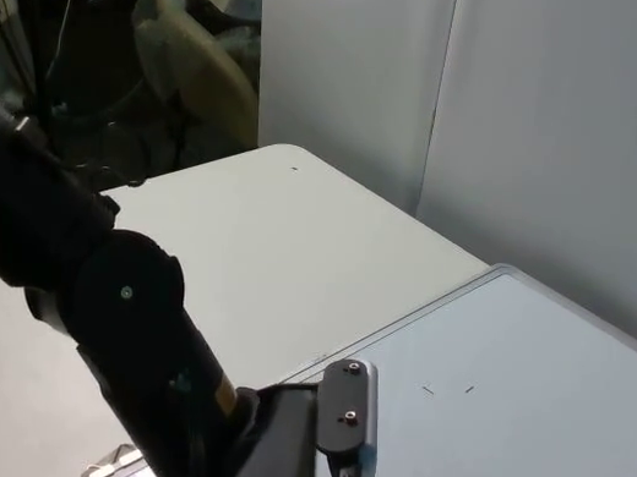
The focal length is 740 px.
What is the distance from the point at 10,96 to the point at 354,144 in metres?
1.84

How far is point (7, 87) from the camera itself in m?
2.53

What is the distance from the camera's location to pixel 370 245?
3.027ft

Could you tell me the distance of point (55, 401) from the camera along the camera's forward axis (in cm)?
67.0

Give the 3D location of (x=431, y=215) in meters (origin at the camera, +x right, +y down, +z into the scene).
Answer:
(0.155, -0.031, 1.028)

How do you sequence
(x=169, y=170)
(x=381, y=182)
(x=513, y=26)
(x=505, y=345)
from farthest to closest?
1. (x=169, y=170)
2. (x=381, y=182)
3. (x=513, y=26)
4. (x=505, y=345)

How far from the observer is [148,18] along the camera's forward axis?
202.4 cm

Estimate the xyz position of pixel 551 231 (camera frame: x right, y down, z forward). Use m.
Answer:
(0.271, -0.008, 0.875)

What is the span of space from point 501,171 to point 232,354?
40.2cm

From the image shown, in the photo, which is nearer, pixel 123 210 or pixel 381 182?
pixel 123 210

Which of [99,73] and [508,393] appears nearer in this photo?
[508,393]

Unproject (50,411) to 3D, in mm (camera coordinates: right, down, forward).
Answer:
(-237, 154, 660)

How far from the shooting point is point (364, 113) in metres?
1.08

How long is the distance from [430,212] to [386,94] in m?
0.17

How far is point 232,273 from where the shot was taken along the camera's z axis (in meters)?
0.85

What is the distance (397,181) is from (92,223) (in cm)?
78.0

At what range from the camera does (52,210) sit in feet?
1.00

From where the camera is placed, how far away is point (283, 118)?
1.24 metres

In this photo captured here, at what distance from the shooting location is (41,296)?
327 mm

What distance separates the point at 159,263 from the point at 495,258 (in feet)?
2.28

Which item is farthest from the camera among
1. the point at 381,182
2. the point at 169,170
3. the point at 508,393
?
the point at 169,170

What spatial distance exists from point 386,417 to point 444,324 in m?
0.15

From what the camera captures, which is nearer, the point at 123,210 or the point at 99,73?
the point at 123,210
